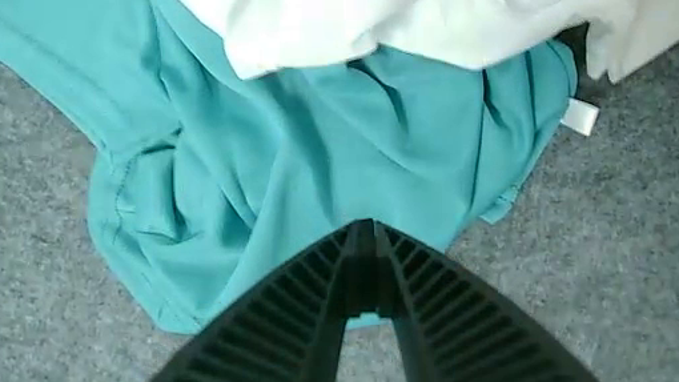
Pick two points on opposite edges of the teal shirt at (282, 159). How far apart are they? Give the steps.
Real size ≈ 22.0 cm
Edges: (14, 71), (472, 221)
Size in pixels = √((472 − 14)² + (221 − 71)²) = 482 px
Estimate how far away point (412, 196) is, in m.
0.240
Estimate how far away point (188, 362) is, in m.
0.088
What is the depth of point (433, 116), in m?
0.231
